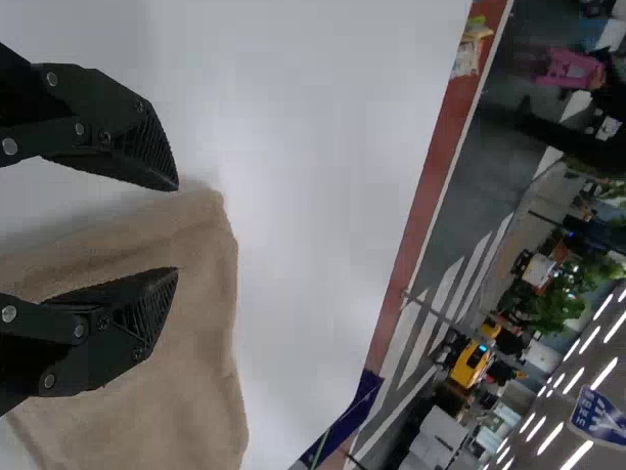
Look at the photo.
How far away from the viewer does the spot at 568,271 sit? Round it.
about 10.64 m
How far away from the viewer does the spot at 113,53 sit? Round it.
about 0.21 m
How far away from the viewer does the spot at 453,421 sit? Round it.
about 7.87 m
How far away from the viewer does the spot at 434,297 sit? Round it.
about 4.85 m
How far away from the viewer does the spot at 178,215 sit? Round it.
about 0.28 m
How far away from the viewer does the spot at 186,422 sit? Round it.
about 0.38 m
